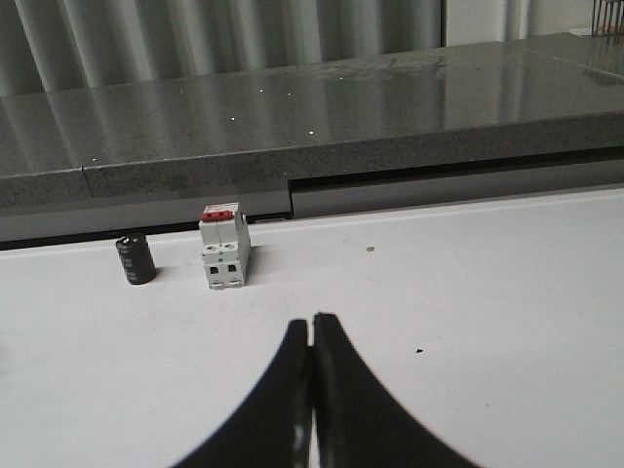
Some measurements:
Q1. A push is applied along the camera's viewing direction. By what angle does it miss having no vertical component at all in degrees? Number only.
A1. 28

